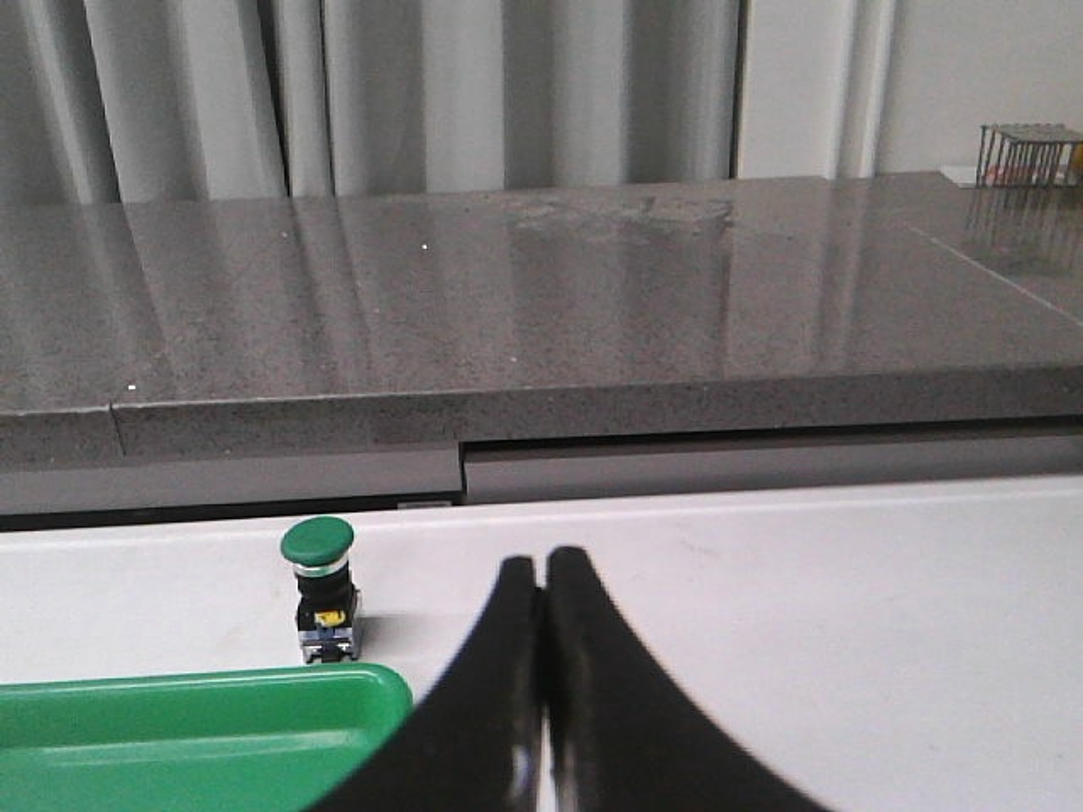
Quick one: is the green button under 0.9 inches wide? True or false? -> false
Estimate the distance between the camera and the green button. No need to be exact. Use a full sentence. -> The distance from the camera to the green button is 18 inches.
